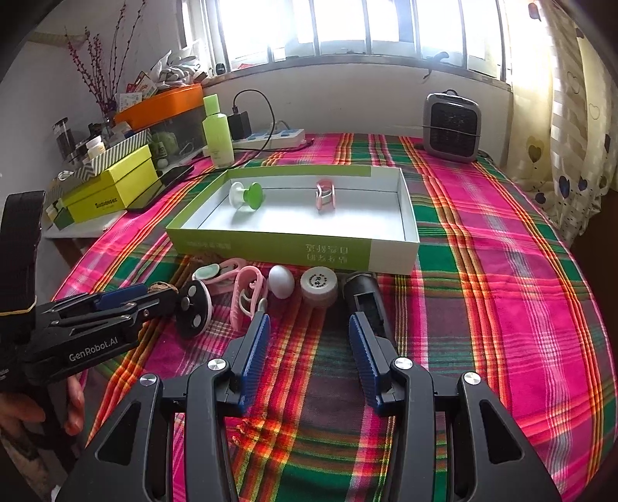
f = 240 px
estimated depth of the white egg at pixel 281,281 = 174 millimeters
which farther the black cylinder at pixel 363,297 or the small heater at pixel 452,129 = the small heater
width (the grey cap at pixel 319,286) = 27 millimeters
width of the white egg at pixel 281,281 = 21 millimeters
